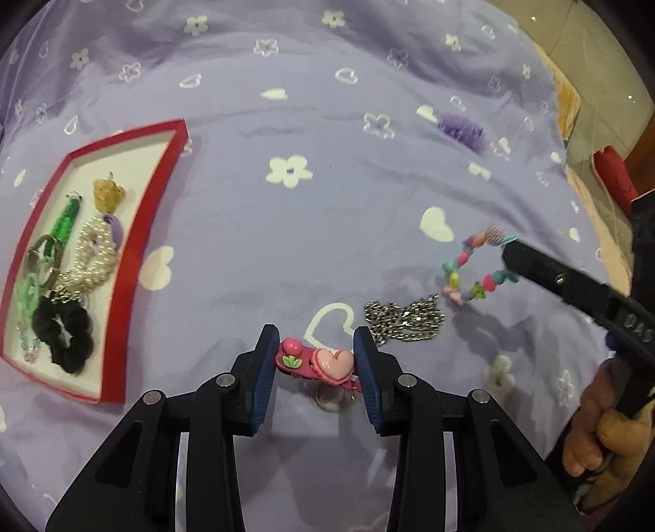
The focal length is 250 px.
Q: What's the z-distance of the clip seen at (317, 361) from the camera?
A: about 10.9 cm
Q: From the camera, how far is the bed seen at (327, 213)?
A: about 20.6 cm
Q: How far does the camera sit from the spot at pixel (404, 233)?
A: about 20.8 cm
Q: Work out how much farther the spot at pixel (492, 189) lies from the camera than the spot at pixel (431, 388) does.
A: about 17.5 cm
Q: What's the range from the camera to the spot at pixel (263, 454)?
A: about 11.4 cm
